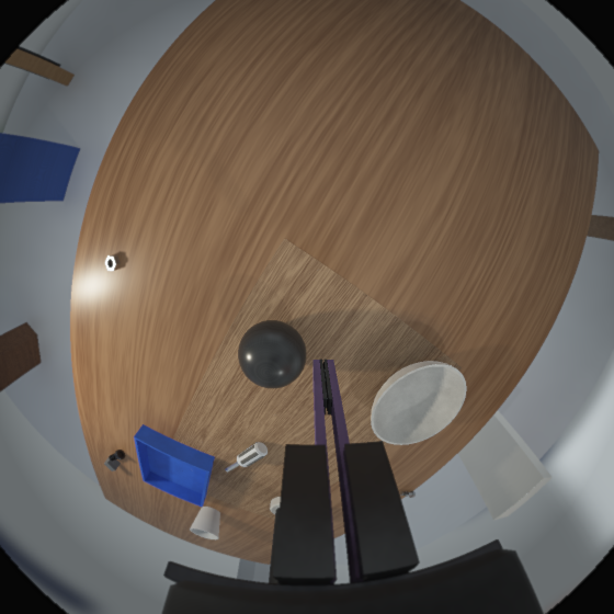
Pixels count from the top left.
Of the screwdriver seen at (250, 455) and the cup seen at (206, 523), which has the smaller depth? The screwdriver
How far is the block seen at (112, 464) from me, looking through this camera (m)? 0.370 metres
Hey, which is nearer the camera, the bowl seen at (418, 402) or the ball seen at (272, 354)? The ball
Give the depth of the nut seen at (111, 264) relative to the camera. I need it in m. 0.249 metres
Roughly how far is the nut seen at (111, 264) from the cup seen at (206, 523) in the actual scene (m)? 0.584 metres
Say which is more distant from the camera: the spot at pixel (492, 362) or the tray seen at (172, 469). The tray seen at (172, 469)
For the log: distance between the ball seen at (272, 354) and the bowl seen at (418, 402) (m)? 0.234 metres
Would you say the spot at pixel (95, 163) is behind the spot at pixel (396, 310), depth-wise, from the camera's view? Yes
